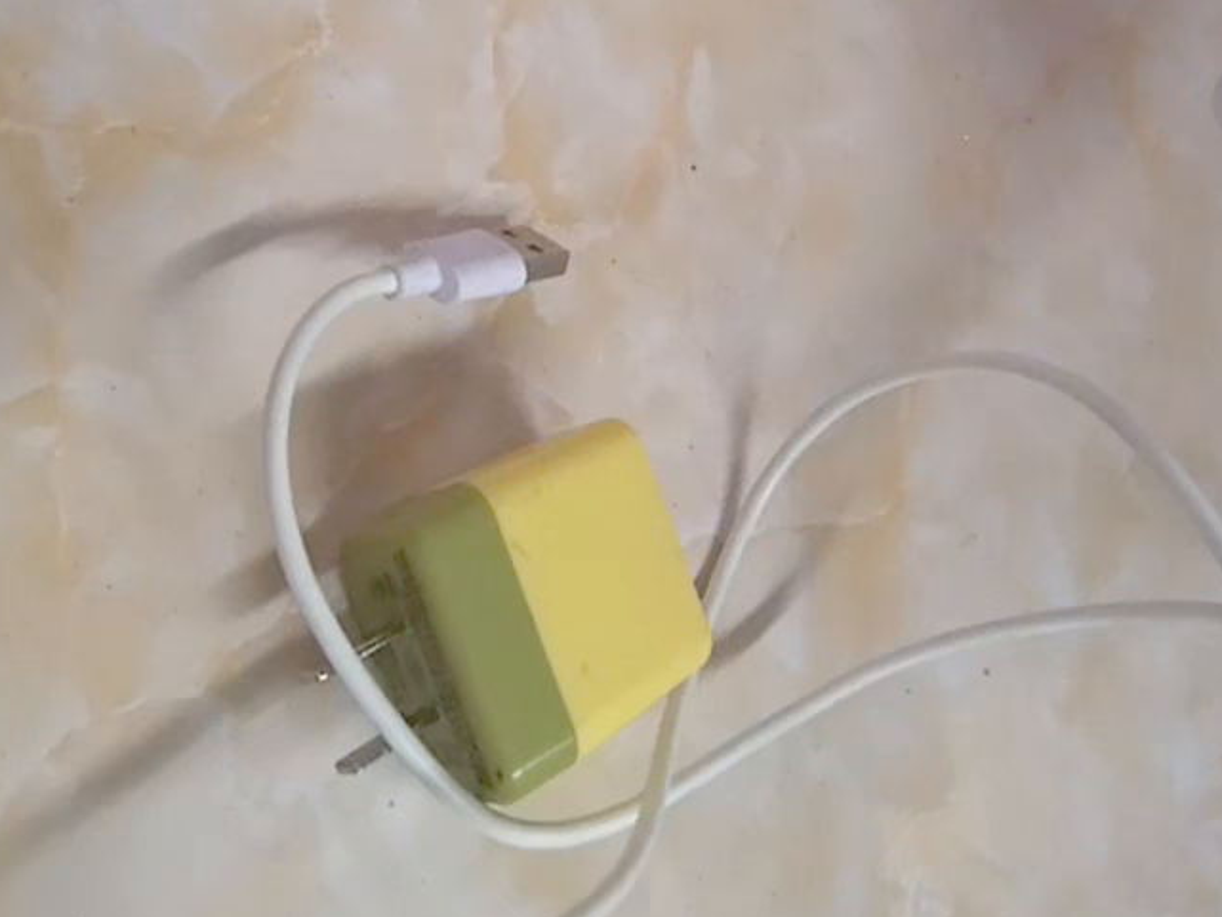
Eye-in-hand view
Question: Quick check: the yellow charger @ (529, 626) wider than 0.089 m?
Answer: No.

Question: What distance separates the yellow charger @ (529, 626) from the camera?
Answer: 18.5 cm.

